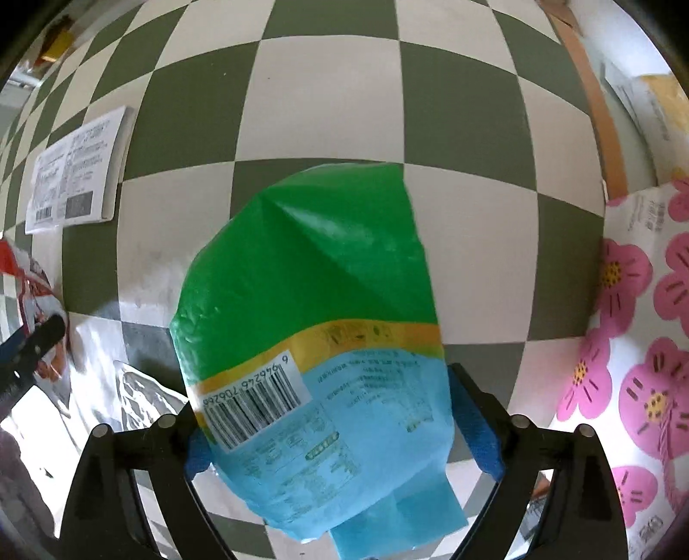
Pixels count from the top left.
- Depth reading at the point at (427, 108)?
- Its depth is about 5.1 inches.
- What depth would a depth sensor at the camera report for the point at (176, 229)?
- 5.5 inches or so.
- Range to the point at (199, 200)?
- I'd estimate 5.4 inches.
